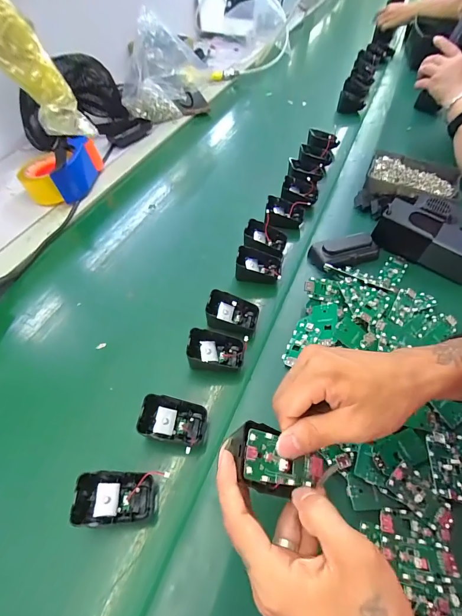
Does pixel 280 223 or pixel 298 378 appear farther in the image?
pixel 280 223

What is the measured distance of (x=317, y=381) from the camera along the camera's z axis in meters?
0.238

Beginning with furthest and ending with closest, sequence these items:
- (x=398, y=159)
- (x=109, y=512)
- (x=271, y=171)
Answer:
(x=271, y=171) > (x=398, y=159) > (x=109, y=512)

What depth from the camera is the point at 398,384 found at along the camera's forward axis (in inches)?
9.47

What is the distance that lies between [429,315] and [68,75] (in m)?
0.881

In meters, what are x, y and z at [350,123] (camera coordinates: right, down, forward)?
(0.302, -0.466, 0.853)

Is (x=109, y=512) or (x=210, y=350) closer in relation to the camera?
(x=109, y=512)

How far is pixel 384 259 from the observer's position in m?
0.541

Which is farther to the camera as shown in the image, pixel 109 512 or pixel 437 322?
pixel 437 322

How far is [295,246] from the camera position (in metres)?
0.582

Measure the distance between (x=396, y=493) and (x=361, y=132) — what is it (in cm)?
79.0

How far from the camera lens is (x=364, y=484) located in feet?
1.097

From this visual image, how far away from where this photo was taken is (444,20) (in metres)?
1.346

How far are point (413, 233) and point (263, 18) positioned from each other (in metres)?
1.037

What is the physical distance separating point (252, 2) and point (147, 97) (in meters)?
0.689

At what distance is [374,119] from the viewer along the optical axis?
0.859 metres

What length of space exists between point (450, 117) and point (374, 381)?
0.689m

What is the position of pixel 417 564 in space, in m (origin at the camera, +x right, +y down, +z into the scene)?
(0.163, 0.225, 0.296)

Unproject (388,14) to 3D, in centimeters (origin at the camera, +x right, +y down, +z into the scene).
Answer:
(56.6, -105.4, 121.5)

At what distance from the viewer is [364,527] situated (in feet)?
1.041

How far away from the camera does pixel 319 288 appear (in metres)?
0.465

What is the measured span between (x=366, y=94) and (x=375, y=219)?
0.548 m

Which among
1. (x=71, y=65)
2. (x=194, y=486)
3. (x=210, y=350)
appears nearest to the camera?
(x=194, y=486)
